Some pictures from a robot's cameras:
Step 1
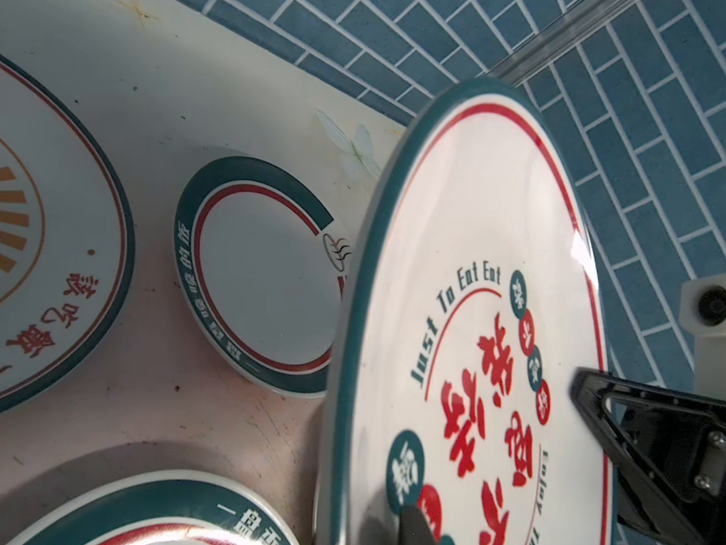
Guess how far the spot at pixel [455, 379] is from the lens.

From the viewpoint of this photo, the spot at pixel [455, 379] is 125 mm away.

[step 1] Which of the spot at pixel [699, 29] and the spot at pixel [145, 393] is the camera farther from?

Between the spot at pixel [699, 29] and the spot at pixel [145, 393], the object deeper in the scene is the spot at pixel [699, 29].

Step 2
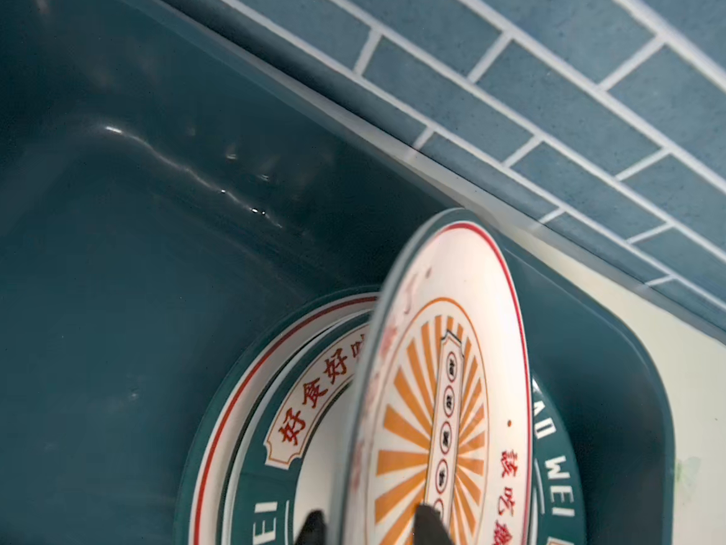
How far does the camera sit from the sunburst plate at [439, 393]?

The sunburst plate at [439, 393] sits 143 mm from the camera.

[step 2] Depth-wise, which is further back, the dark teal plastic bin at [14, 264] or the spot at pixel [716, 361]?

From the camera's viewpoint, the farther of the dark teal plastic bin at [14, 264] and the spot at pixel [716, 361] is the spot at pixel [716, 361].

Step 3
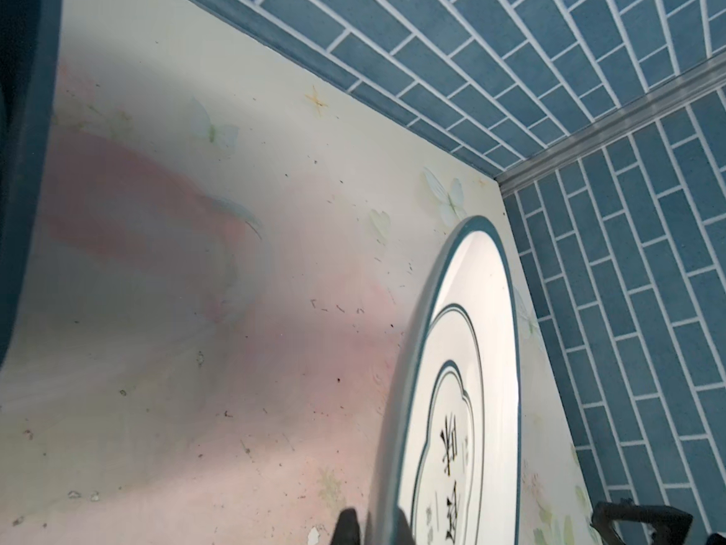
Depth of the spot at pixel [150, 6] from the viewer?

The distance between the camera and the spot at pixel [150, 6] comes out to 324 mm.

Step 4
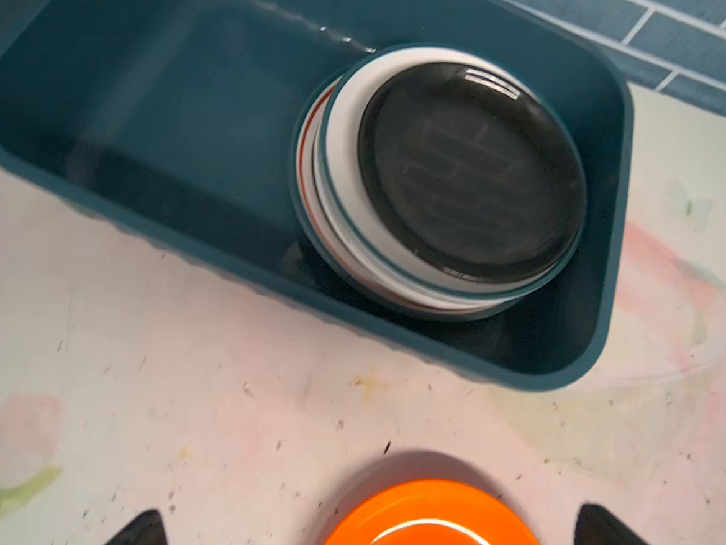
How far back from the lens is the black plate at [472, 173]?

In this image, the depth of the black plate at [472, 173] is roughly 272 mm.

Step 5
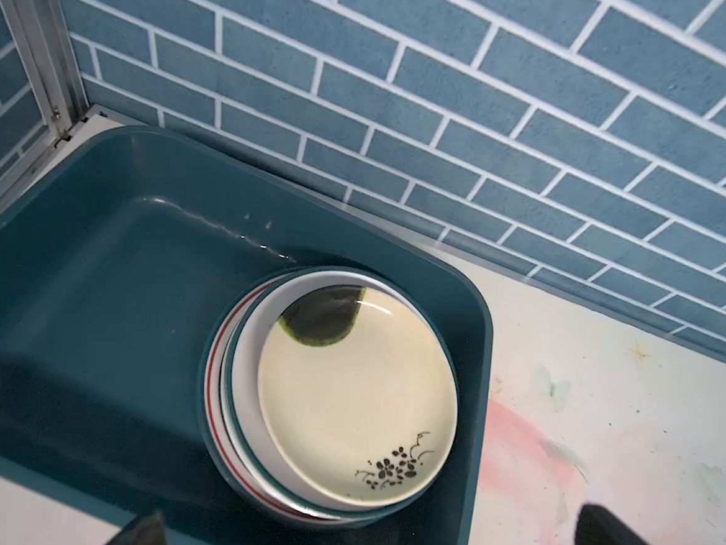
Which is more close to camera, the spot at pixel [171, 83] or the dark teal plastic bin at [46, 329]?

Of the spot at pixel [171, 83] and the dark teal plastic bin at [46, 329], the lower depth value goes to the dark teal plastic bin at [46, 329].

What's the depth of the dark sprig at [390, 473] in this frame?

The dark sprig at [390, 473] appears at a camera distance of 291 mm.

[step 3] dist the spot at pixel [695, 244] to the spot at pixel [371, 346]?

Straight-line distance, the spot at pixel [695, 244] to the spot at pixel [371, 346]: 580 mm.

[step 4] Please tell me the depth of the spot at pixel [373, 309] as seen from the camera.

The distance between the camera and the spot at pixel [373, 309] comes out to 277 mm.

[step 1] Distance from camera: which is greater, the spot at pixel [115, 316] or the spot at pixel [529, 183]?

Depth comparison of the spot at pixel [115, 316] and the spot at pixel [529, 183]: the farther is the spot at pixel [115, 316].

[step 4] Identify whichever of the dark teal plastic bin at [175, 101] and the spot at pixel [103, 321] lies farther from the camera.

Out of the dark teal plastic bin at [175, 101] and the spot at pixel [103, 321], the one further from the camera is the dark teal plastic bin at [175, 101].

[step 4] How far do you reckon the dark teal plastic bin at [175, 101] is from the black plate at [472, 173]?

Measured point to point, the dark teal plastic bin at [175, 101] and the black plate at [472, 173] are 220 mm apart.

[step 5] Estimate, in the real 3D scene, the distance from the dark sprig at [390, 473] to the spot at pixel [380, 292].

The Euclidean distance from the dark sprig at [390, 473] to the spot at pixel [380, 292] measures 130 mm.

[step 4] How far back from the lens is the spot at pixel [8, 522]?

Measured from the camera, the spot at pixel [8, 522] is 210 mm away.

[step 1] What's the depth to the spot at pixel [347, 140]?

The scene depth at the spot at pixel [347, 140] is 504 mm.

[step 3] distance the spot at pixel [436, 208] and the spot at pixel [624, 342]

A string stretched from the spot at pixel [436, 208] to the spot at pixel [624, 342] would measure 408 mm.

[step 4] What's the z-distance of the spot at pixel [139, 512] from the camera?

The depth of the spot at pixel [139, 512] is 219 mm.

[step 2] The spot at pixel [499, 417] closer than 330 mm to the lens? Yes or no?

yes

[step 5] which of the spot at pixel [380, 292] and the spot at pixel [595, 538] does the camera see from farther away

When the spot at pixel [380, 292] and the spot at pixel [595, 538] are compared by camera distance, the farther is the spot at pixel [380, 292].

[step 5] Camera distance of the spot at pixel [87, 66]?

From the lens, the spot at pixel [87, 66] is about 434 mm away.

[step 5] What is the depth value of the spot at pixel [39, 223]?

The z-distance from the camera to the spot at pixel [39, 223] is 303 mm.

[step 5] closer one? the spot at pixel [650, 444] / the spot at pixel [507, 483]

Comparing the spot at pixel [650, 444] and the spot at pixel [507, 483], the smaller distance from the camera belongs to the spot at pixel [507, 483].

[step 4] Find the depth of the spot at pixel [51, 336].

Relative to the camera, the spot at pixel [51, 336] sits at a depth of 244 mm.

